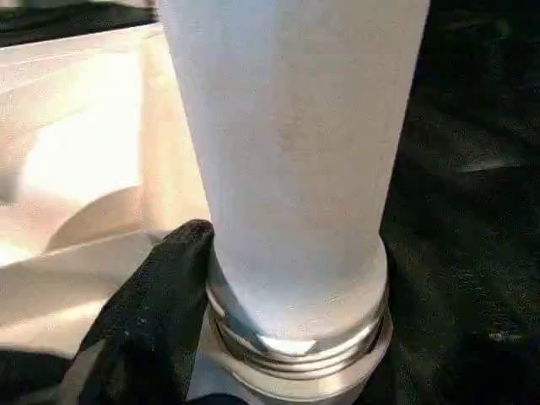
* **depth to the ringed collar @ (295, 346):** 7.9 cm
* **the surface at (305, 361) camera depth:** 8.0 cm
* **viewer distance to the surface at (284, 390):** 8.3 cm
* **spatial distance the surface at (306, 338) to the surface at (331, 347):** 0.7 cm
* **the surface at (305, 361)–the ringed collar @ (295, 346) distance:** 0.5 cm
